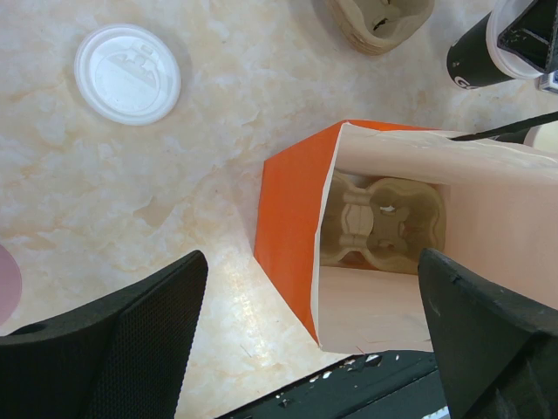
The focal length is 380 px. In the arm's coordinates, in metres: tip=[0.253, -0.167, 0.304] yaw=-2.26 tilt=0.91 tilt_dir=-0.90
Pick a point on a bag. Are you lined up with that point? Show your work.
Bag: pixel (554, 230)
Going straight down, the gripper lands at: (245, 230)
Offset right in the picture ≈ 0.207 m
Offset up in the picture ≈ 0.007 m
Picture right, in the arm's axes = (cos(yaw), sin(yaw)) = (cos(-2.26), sin(-2.26)) = (-0.636, -0.772)
Picture up, in the arm's axes = (-sin(yaw), cos(yaw)) = (0.772, -0.636)
Move = offset right × picture right + offset up × picture up = 0.207 × (-0.636, -0.772) + 0.007 × (0.772, -0.636) = (-0.126, -0.164) m
New position = tip + move = (0.253, -0.167) + (-0.126, -0.164) = (0.127, -0.331) m
Length of the move = √((-0.126)² + (-0.164)²) = 0.207 m
Lined up (within 0.02 m)? 0.207 ≥ 0.02, so no
